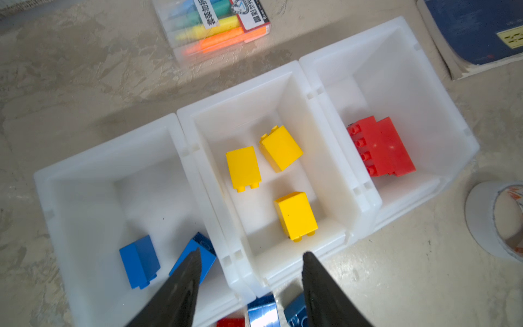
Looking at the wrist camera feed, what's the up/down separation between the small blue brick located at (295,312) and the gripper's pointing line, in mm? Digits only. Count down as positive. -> 137
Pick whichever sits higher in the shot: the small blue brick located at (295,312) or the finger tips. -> The finger tips.
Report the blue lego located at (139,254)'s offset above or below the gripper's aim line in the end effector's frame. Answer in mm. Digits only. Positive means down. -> 76
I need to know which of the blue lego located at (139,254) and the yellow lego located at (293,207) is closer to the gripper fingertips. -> yellow lego
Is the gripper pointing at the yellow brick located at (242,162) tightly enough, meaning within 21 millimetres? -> Yes.
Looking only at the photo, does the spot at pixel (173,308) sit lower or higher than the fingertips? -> Lower.
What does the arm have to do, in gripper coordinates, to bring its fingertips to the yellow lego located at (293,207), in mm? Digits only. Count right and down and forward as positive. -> 45, 44, 91
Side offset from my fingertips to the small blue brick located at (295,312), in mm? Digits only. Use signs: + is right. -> 47
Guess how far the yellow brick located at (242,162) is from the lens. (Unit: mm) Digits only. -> 198
